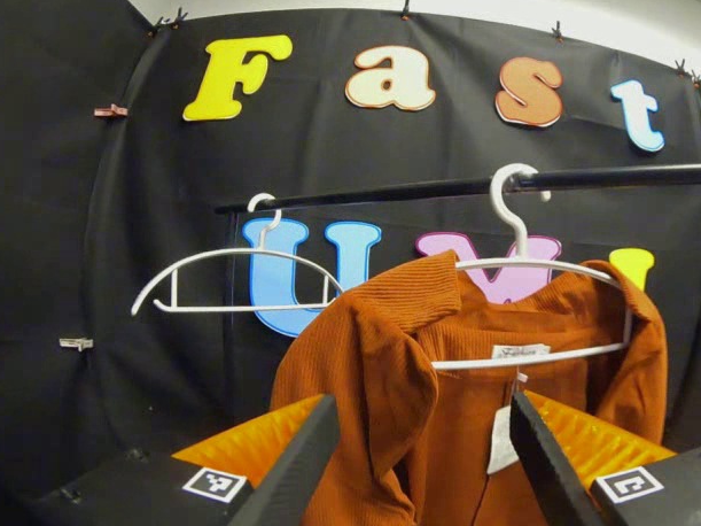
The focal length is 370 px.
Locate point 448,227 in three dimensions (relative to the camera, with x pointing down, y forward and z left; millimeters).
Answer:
(-91, 820, -224)

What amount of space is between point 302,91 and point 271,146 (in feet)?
0.628

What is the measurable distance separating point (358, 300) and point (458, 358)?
0.118m

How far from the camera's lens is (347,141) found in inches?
34.15

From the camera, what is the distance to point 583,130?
778 mm

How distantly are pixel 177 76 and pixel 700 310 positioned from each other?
1732 millimetres

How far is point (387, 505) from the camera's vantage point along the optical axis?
285mm

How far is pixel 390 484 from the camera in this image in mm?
275

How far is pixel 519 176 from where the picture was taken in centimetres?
28.3

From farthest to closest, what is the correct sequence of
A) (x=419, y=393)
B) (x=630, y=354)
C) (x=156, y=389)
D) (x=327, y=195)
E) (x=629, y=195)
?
(x=156, y=389)
(x=629, y=195)
(x=327, y=195)
(x=630, y=354)
(x=419, y=393)

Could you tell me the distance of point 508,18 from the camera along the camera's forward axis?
890 mm

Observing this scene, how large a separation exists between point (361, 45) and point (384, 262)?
0.694 m

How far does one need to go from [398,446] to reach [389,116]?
84.6 cm

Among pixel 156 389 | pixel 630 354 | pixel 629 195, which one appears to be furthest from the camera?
pixel 156 389

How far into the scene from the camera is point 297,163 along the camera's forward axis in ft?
2.833

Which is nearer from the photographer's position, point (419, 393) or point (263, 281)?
point (419, 393)

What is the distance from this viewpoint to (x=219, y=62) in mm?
875

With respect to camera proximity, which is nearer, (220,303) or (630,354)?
(630,354)

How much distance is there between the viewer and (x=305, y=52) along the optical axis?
34.42 inches

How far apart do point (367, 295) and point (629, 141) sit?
0.976m

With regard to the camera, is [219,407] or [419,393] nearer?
[419,393]

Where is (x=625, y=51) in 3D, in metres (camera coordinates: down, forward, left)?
(-0.818, 0.778, -0.898)

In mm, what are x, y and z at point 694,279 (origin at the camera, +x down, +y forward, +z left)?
(85, 690, -945)
